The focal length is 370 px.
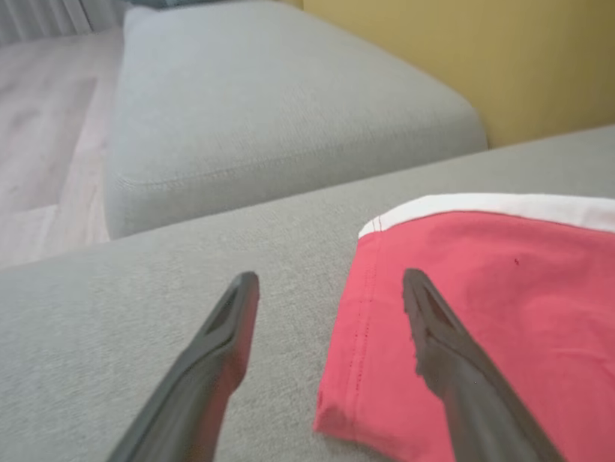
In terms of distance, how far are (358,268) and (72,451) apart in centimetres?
16.7

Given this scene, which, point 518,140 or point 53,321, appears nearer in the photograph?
point 53,321

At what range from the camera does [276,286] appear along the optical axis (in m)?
0.235

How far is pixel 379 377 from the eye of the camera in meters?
0.159

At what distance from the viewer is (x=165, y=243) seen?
0.958 feet

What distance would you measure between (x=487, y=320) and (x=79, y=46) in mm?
3141

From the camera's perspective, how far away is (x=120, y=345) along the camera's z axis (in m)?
0.212

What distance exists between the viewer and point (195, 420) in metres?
0.064

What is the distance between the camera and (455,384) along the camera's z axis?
71 mm

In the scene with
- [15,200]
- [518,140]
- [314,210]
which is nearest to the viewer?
[314,210]

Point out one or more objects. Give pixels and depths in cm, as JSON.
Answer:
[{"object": "garment", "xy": [560, 339], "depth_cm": 16.5}]

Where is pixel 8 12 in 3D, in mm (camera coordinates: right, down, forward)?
(-2192, -1604, 2756)

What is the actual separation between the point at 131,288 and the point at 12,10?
11.923 ft

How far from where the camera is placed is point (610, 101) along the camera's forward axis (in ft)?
1.660

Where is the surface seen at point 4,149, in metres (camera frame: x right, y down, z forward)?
(-1.082, -0.293, 1.346)

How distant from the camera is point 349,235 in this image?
272 millimetres

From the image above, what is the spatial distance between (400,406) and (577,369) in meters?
0.084

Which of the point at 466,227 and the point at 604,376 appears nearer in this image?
the point at 604,376
